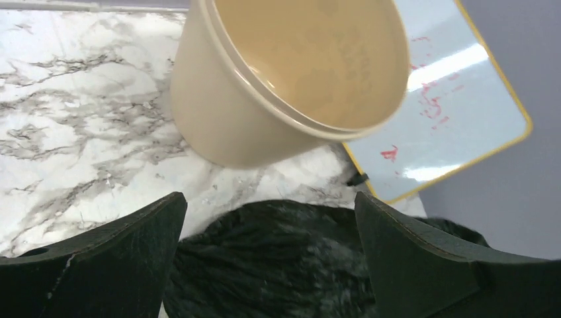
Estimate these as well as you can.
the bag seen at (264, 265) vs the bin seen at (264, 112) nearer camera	the bin
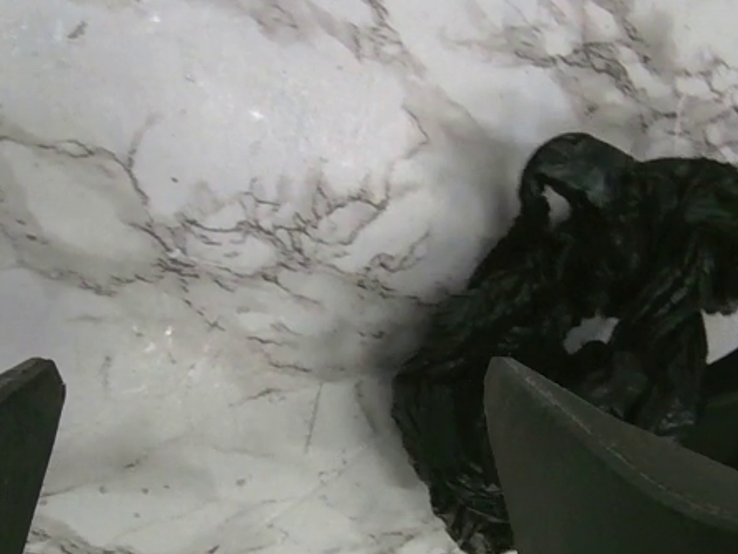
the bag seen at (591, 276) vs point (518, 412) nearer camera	point (518, 412)
